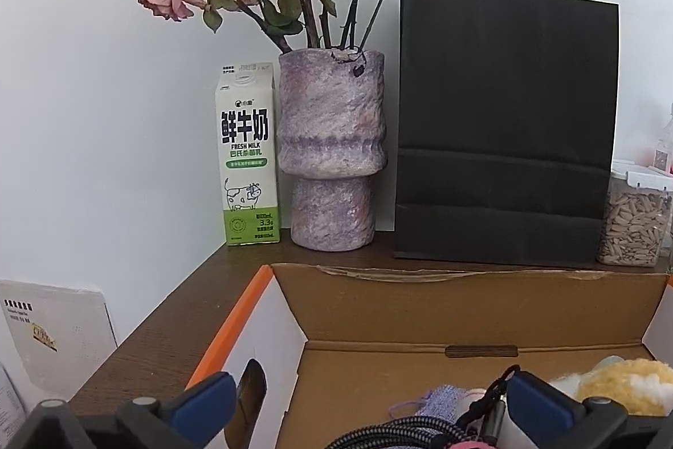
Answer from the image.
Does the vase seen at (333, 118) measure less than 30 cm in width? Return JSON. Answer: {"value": true}
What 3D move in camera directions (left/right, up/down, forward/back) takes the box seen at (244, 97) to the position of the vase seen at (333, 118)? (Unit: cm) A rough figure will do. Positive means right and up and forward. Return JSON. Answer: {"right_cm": 11, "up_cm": -4, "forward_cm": -3}
